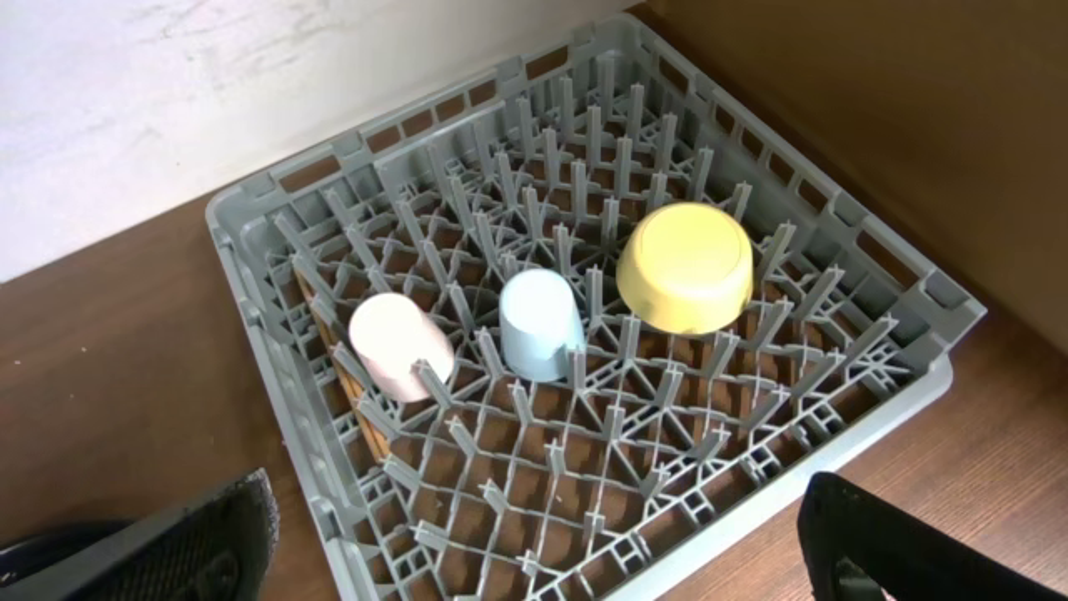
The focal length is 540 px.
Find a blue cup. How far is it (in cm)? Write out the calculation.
Pixel: (539, 309)
Edges: (500, 333), (579, 317)
Size in pixels = √((579 - 500)² + (333 - 317)²) = 81 px
Actual size ≈ 6.4 cm
Depth = focal length · actual size / size in pixels = 540 · 6.4 / 81 = 42.7 cm
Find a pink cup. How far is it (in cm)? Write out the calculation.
Pixel: (394, 334)
Edges: (369, 371), (430, 320)
Size in pixels = √((430 - 369)² + (371 - 320)²) = 80 px
Actual size ≈ 6.1 cm
Depth = focal length · actual size / size in pixels = 540 · 6.1 / 80 = 41.2 cm
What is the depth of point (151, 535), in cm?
6.8
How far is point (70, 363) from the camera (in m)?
0.56
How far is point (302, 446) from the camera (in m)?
0.39
